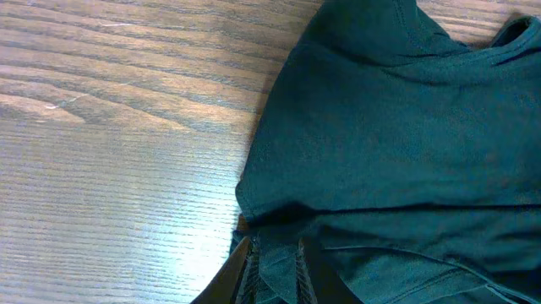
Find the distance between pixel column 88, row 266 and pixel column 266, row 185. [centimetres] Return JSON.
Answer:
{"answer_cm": 14.6}
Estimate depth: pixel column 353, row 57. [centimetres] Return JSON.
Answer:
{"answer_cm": 18.9}
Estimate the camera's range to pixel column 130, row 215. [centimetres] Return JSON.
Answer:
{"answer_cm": 19.8}
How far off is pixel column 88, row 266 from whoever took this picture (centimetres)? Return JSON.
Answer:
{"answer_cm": 20.0}
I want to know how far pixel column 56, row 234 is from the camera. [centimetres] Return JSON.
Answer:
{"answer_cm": 19.8}
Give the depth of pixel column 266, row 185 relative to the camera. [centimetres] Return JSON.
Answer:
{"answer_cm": 19.1}
